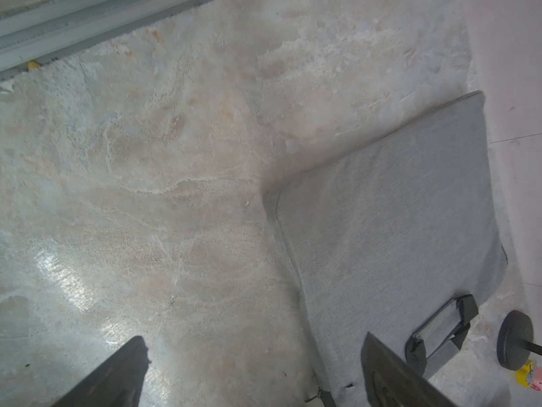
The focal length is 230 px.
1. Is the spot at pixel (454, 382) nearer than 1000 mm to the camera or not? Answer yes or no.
yes
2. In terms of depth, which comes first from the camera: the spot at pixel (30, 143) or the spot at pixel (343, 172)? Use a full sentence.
Out of the spot at pixel (30, 143) and the spot at pixel (343, 172), closest to the camera is the spot at pixel (30, 143).
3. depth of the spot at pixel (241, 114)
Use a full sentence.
From the lens, the spot at pixel (241, 114) is about 227 mm away.
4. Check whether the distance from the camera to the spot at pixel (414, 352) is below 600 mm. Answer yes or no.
yes
